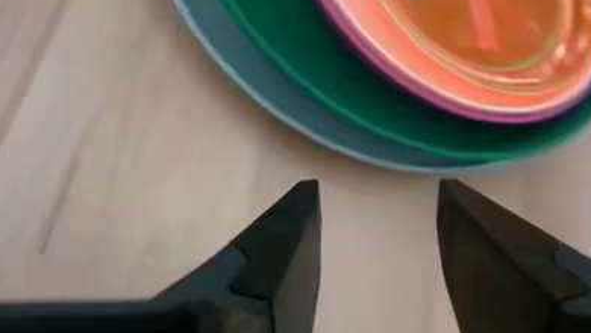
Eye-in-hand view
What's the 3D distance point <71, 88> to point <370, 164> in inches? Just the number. 5.0
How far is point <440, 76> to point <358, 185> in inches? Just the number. 2.4
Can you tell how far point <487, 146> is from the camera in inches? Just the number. 8.0
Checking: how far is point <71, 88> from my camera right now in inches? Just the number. 7.7
